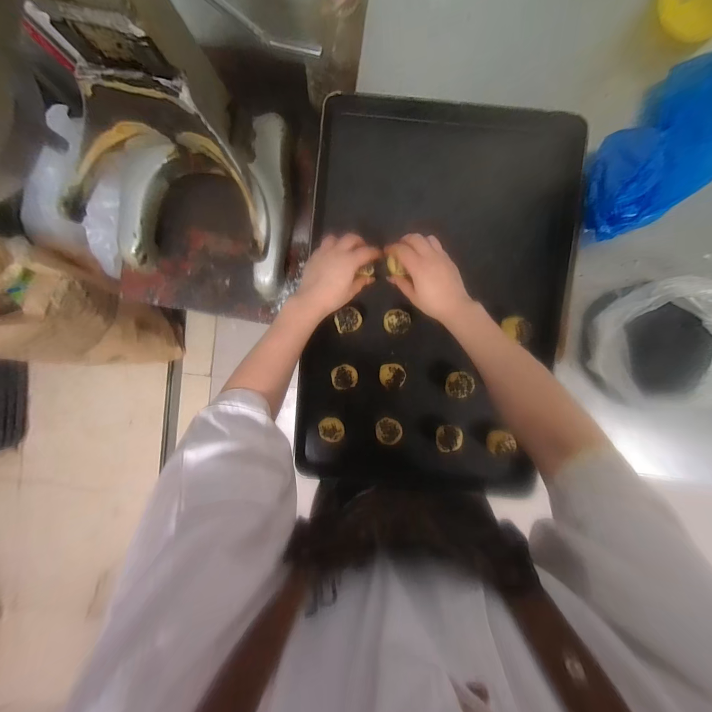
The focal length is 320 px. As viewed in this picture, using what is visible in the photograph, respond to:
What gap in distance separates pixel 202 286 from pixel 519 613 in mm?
898

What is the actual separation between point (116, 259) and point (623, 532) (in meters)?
1.088

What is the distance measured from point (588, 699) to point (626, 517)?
134mm

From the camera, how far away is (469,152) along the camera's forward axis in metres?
0.490

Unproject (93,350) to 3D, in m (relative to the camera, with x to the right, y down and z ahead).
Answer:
(-0.777, -0.016, 0.956)

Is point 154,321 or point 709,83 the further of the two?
point 154,321

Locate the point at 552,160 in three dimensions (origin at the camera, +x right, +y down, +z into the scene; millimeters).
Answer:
(279, -278, 460)

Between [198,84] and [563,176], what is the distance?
0.609 m

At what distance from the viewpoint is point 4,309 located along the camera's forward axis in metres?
0.866

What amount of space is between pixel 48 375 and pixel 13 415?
247 millimetres

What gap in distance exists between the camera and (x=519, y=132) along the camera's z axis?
0.455 m

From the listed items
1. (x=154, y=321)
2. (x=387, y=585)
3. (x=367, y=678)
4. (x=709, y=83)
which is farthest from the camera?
(x=154, y=321)

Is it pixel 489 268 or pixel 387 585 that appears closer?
pixel 387 585

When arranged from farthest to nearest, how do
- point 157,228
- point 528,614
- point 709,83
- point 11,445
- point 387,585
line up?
point 11,445 → point 157,228 → point 709,83 → point 387,585 → point 528,614

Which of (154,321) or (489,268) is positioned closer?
(489,268)

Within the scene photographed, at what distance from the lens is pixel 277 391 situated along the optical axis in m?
0.390

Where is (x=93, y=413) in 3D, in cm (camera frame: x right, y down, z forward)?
(-106.7, 23.2, 131.5)

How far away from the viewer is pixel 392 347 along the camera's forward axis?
2.005 feet

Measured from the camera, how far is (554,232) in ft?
1.593

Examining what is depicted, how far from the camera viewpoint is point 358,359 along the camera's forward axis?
2.011 ft

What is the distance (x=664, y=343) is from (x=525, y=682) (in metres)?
0.535

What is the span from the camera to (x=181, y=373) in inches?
53.09

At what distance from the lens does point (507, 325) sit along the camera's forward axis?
514mm
